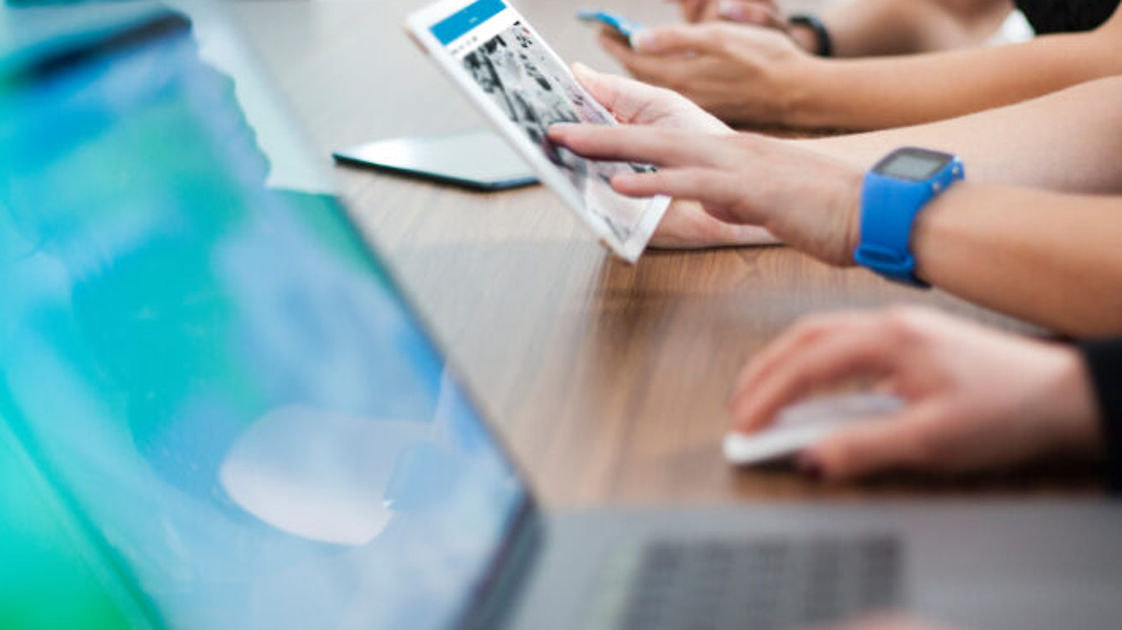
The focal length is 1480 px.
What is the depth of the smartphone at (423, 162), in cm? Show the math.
Opposite edges: (338, 165), (514, 150)
True span parallel to the image plane ≈ 14.3 cm
Span in the image = √((514 - 338)² + (165 - 150)²) = 177 px
Depth = focal length · true span / span in the image = 1480 · 14.3 / 177 = 119.6 cm
